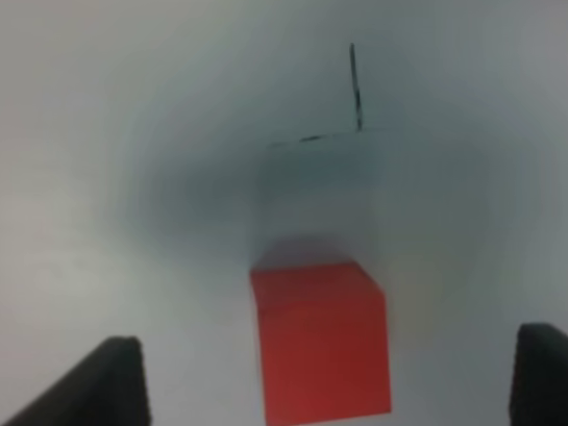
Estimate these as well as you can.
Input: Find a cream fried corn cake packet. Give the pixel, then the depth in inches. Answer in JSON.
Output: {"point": null, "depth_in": null}
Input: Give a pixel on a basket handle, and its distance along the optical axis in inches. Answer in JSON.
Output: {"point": null, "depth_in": null}
Input: whats closer to the camera point [294, 298] or point [558, 423]
Answer in JSON.
Output: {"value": "point [558, 423]"}
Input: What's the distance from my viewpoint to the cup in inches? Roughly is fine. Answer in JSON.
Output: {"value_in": null}
Input: What's the camera's distance to the red cube in inches? Roughly is fine. Answer in JSON.
Output: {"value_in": 8}
Input: How far is point [13, 306] from me, looking through this camera in inches? Roughly is fine. Answer in JSON.
Output: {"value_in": 9}
